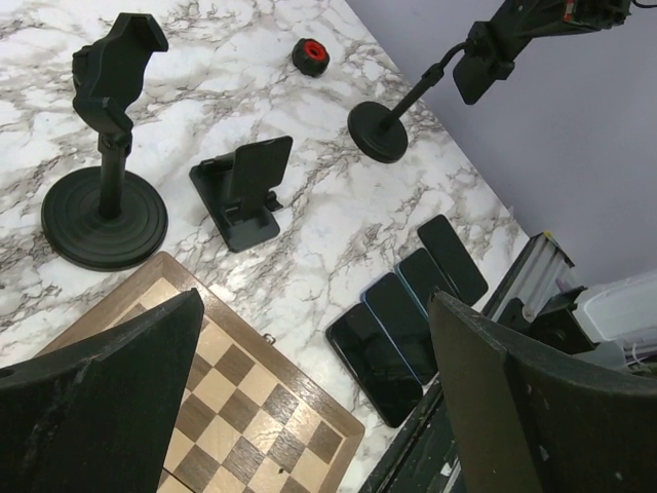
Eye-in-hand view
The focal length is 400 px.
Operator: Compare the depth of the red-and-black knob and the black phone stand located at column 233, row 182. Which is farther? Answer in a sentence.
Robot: Of the red-and-black knob and the black phone stand located at column 233, row 182, the more remote from the camera is the red-and-black knob.
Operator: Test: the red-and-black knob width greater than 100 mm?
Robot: no
